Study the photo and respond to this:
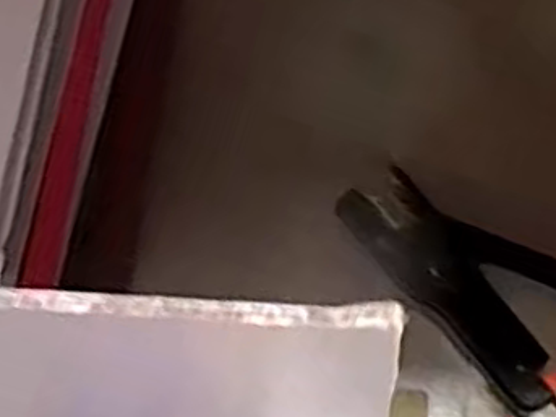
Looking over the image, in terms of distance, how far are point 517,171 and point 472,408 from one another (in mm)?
230

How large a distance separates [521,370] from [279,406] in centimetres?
15.0

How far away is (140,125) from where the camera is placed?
2.864 ft

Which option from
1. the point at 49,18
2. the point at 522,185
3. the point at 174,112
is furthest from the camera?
the point at 174,112

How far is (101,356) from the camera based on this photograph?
65.1 cm

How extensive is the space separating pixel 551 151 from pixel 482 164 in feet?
0.184

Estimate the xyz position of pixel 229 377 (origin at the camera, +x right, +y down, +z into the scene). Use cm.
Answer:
(-2.6, 9.3, 57.0)

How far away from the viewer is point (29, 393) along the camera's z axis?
2.087 ft

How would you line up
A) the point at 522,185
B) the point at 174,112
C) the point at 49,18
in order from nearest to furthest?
the point at 49,18
the point at 522,185
the point at 174,112

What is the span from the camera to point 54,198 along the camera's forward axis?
2.058ft

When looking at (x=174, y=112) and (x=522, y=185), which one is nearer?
(x=522, y=185)

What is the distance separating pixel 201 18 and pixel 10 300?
726 mm

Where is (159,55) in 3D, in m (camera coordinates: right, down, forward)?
(-0.100, -0.131, 0.885)

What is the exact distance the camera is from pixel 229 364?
57.1 cm

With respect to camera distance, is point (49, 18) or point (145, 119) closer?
point (49, 18)

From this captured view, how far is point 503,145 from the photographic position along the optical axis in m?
0.801

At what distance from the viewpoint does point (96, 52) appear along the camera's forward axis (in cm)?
68.3

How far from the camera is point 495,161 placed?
79.2cm

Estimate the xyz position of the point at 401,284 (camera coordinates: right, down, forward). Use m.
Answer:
(0.077, 0.048, 0.632)

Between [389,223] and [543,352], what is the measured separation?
0.125 metres

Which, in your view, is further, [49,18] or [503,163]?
[503,163]

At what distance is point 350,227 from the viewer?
2.120ft

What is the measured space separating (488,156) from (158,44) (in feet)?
0.988
